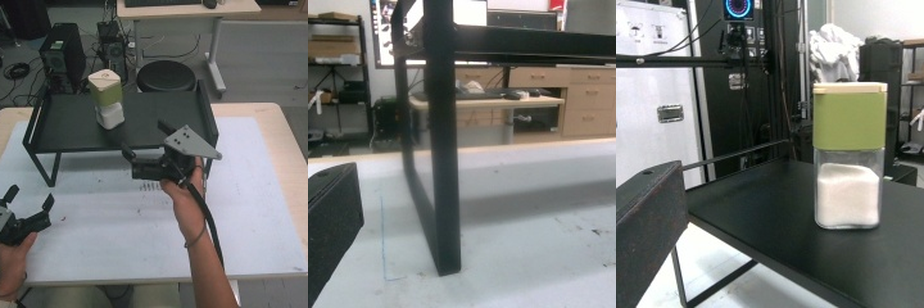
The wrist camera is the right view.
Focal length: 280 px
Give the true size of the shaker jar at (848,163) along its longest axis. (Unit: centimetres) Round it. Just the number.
13

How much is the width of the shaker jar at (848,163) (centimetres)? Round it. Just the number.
6

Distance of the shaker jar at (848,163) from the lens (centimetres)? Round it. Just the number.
23

